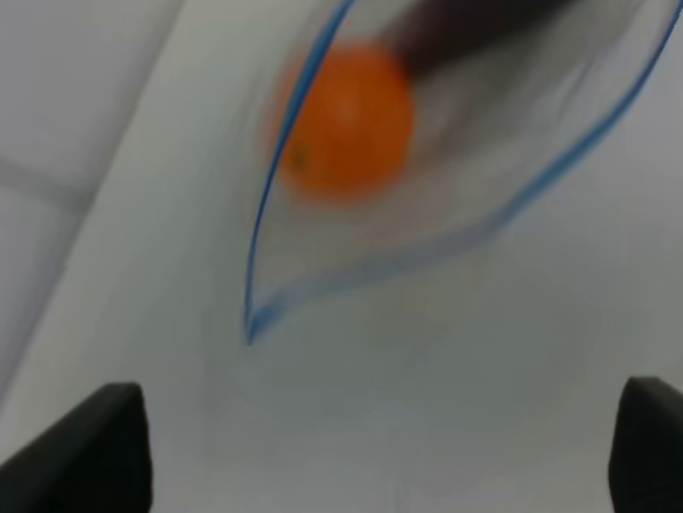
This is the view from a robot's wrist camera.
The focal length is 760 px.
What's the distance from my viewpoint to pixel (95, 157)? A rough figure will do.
54 cm
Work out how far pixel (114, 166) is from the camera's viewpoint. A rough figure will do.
53 cm
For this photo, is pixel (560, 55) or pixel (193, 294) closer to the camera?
pixel (560, 55)
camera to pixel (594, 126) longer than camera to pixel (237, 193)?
no
